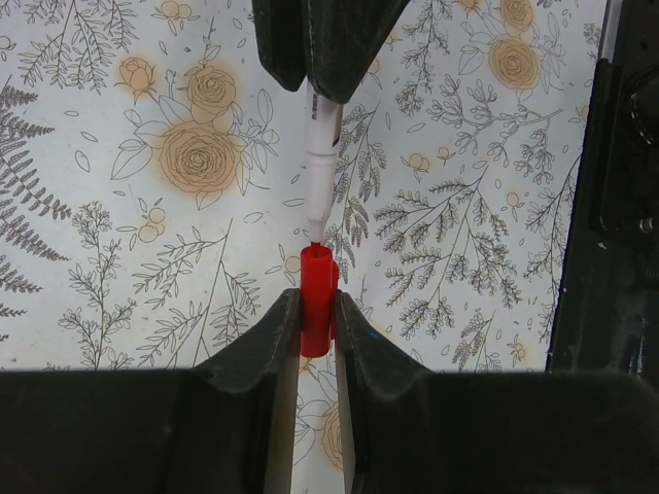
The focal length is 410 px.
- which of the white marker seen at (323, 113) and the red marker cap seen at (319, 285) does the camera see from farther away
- I'd go with the red marker cap.
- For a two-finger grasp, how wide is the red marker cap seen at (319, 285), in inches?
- Looks like 0.4 inches.
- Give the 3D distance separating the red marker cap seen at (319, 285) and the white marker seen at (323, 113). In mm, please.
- The distance is about 57 millimetres.
